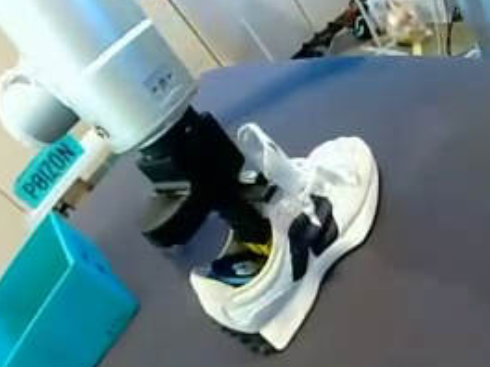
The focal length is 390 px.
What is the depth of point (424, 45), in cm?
211.1
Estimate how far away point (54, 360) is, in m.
0.524
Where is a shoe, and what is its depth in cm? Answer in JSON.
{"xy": [258, 290], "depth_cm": 38.6}
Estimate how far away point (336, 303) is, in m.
0.424
